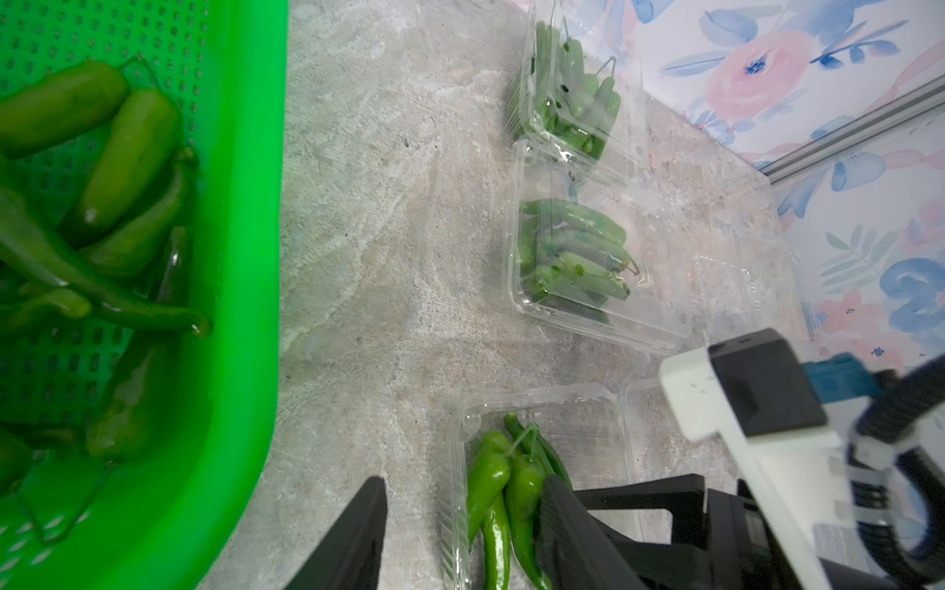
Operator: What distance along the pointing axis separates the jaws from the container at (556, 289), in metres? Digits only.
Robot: 0.16
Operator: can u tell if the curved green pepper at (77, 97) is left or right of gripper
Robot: left
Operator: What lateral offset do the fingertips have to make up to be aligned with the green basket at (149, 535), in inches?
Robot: left by 3
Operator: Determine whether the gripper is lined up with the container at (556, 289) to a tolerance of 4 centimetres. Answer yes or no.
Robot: No
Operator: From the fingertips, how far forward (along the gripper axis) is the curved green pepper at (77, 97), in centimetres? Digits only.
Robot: 11
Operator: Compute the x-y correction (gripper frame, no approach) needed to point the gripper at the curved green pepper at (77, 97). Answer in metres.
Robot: left by 0.18, up by 0.10
